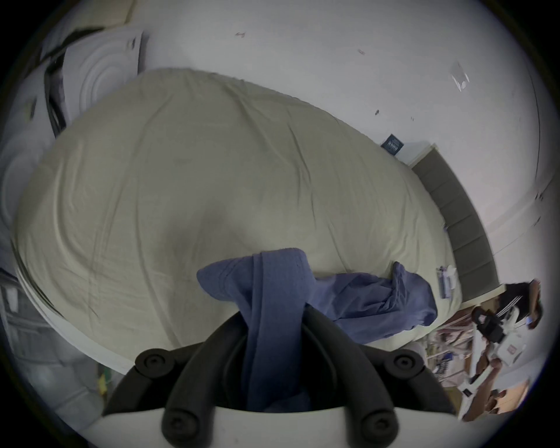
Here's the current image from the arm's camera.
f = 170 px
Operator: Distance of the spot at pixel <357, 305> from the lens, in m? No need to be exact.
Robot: 0.26 m.
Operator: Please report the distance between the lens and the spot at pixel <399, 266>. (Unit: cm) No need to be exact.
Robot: 35 cm.
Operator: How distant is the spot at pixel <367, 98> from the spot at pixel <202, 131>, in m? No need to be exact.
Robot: 1.02 m.
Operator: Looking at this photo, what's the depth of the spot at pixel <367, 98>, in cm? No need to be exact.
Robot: 76 cm.
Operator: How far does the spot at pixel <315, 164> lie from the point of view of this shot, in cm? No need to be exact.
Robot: 46 cm.
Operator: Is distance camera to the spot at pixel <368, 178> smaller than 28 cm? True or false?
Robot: False.
